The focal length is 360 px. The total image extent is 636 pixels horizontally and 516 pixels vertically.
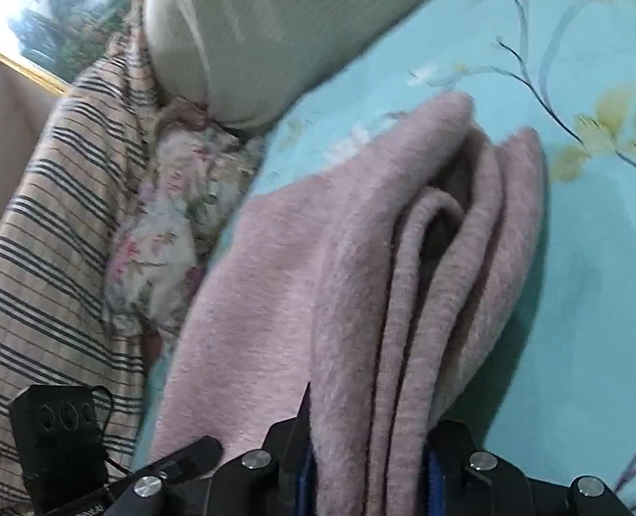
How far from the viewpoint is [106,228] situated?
1.954 feet

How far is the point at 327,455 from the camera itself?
80 millimetres

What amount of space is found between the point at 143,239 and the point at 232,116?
0.264 meters

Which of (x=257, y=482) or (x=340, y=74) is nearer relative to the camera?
(x=257, y=482)

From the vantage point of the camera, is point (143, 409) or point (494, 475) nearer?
point (494, 475)

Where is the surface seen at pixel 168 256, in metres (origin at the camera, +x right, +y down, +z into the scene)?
(-0.256, -0.008, 0.589)

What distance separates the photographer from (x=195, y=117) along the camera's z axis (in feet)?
2.075

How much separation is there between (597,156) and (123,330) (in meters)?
0.709

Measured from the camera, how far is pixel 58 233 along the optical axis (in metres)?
0.516

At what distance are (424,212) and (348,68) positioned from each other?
352mm

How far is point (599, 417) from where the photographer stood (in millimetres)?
80

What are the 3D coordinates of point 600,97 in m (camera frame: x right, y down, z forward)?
(0.125, -0.080, 0.119)

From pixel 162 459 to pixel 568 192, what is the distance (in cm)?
24.7

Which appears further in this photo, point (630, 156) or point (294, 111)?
point (294, 111)

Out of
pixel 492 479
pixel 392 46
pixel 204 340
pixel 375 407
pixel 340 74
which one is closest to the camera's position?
pixel 492 479

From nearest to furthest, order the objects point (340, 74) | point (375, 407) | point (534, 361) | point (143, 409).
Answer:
point (375, 407) < point (534, 361) < point (340, 74) < point (143, 409)

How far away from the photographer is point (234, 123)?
0.636m

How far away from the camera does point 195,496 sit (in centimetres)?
7.2

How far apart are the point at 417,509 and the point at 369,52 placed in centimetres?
40.1

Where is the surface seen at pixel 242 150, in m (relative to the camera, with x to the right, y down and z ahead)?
(-0.141, -0.198, 0.643)

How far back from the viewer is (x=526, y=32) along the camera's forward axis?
16.7 cm

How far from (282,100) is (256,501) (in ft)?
1.745

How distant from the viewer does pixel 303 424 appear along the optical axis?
0.094 meters
